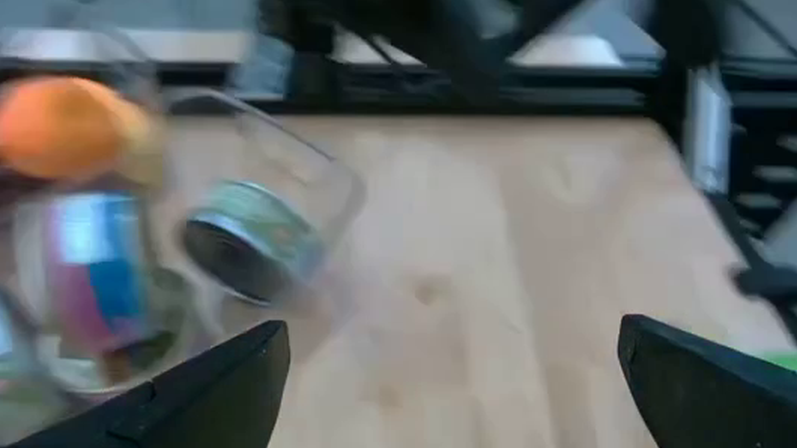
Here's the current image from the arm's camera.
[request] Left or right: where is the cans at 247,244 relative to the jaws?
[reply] Left.
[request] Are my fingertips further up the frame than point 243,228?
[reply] No.
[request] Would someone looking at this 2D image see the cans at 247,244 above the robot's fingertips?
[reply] Yes.
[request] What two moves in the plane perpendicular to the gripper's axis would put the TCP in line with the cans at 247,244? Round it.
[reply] 0.10 meters to the left, 0.04 meters down.
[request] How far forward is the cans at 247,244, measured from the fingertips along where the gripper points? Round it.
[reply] 0.17 meters.
